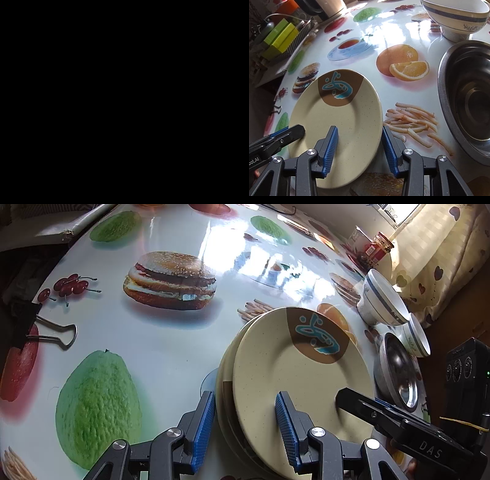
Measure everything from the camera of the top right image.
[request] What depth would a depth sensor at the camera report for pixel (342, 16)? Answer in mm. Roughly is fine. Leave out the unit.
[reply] 343
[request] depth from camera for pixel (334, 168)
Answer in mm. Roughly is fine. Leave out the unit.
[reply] 102
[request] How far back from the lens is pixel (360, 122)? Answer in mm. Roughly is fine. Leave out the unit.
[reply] 116
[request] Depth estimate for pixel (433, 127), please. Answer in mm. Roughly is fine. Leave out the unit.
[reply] 109
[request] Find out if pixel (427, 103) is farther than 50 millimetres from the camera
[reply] yes
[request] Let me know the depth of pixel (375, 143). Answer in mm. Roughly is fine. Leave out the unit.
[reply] 94
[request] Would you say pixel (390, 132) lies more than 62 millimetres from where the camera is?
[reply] yes
